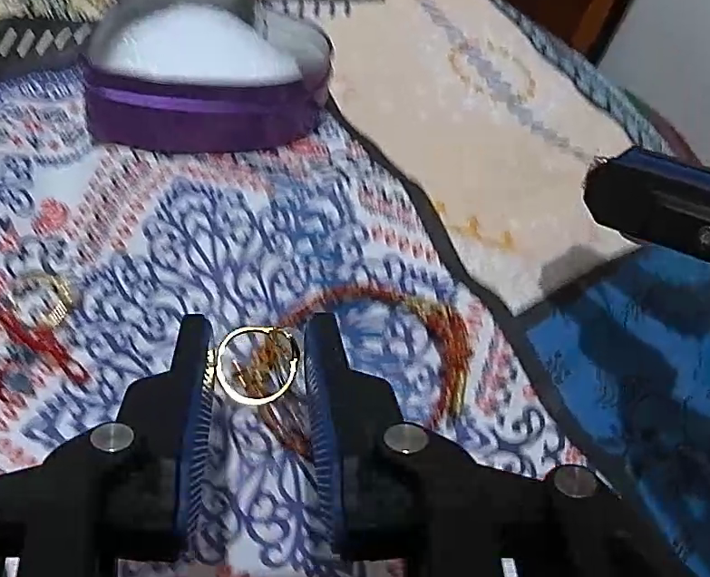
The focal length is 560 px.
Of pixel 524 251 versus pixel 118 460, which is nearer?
pixel 118 460

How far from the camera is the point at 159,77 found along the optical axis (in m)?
0.174

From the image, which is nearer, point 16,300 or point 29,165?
point 16,300

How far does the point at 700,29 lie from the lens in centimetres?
92.1

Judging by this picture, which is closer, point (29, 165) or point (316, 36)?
point (29, 165)

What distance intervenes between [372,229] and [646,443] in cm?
11.9

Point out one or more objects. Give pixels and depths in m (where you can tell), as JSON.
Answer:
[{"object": "orange-gold bracelet", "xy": [406, 325]}, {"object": "purple heart-shaped jewelry box", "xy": [204, 102], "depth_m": 0.186}, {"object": "gold ring", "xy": [258, 366]}]

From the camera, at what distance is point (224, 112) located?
7.53 inches

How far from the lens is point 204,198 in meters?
0.188

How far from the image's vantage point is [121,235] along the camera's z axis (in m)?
0.181

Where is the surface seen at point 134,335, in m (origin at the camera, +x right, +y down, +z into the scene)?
(-0.068, 0.016, 0.166)

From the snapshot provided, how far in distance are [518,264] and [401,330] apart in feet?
0.173

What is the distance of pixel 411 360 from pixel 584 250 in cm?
8.5

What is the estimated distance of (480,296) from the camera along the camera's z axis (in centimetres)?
18.6

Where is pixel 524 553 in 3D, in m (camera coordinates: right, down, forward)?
(0.027, 0.041, 0.076)

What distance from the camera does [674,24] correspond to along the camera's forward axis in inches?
38.35

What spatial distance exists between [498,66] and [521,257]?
153 mm

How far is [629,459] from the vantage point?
15.2cm
